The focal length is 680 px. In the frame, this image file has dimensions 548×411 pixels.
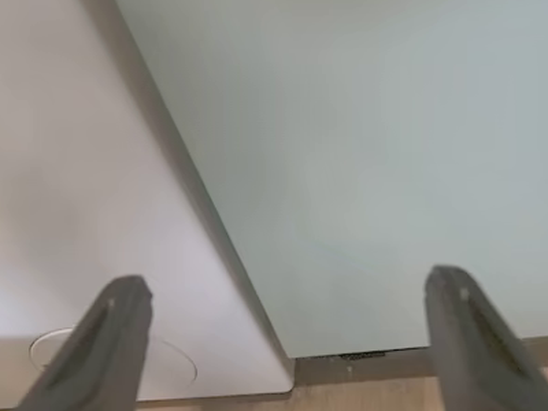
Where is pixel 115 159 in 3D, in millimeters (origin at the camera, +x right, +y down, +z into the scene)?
(-68, -20, 288)

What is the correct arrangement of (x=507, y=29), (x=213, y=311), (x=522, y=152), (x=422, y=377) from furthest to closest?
(x=422, y=377) → (x=213, y=311) → (x=522, y=152) → (x=507, y=29)

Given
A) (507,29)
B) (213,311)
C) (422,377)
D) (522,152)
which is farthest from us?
(422,377)

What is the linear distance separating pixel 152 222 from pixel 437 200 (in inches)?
5.22

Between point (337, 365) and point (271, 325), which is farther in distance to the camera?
point (337, 365)

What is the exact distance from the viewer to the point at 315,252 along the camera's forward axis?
1.087ft

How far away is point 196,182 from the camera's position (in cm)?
31.0

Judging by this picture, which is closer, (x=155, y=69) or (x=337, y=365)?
(x=155, y=69)

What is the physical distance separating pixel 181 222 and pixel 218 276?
4.7 cm

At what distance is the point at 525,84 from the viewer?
0.25 m

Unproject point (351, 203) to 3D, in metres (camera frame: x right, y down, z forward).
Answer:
(0.035, -0.001, 0.302)

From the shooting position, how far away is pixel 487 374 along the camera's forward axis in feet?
0.27

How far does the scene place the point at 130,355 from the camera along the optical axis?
0.09 m

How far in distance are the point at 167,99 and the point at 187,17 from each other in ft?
0.13

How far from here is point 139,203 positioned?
0.31 metres

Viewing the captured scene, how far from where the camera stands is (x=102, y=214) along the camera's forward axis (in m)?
0.32

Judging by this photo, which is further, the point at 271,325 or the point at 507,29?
the point at 271,325

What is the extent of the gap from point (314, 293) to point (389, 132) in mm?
123

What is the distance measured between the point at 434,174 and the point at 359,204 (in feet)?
0.12

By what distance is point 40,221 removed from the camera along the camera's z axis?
324 millimetres

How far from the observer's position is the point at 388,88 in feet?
0.83

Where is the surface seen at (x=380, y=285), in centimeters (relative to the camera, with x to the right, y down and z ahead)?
(5.5, 4.2, 35.2)

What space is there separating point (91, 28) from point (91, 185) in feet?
0.28
